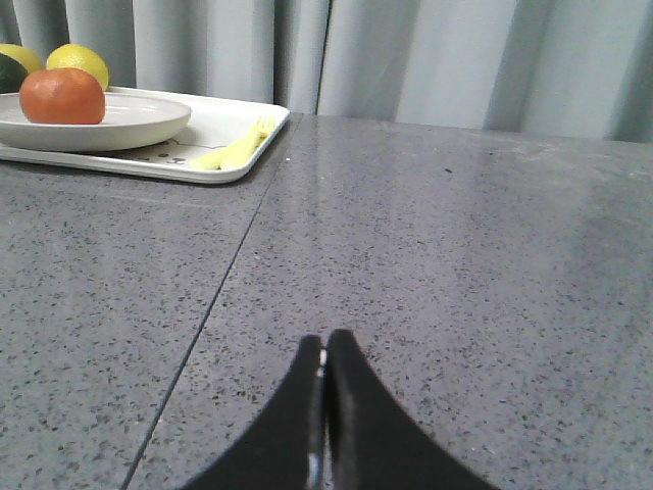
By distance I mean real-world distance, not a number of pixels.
distance between the point at <283, 426> and the point at <461, 293>: 0.23 meters
camera-nearest of the point at <350, 328> and the point at <494, 436>: the point at <494, 436>
camera range to the point at <334, 268>: 0.30 meters
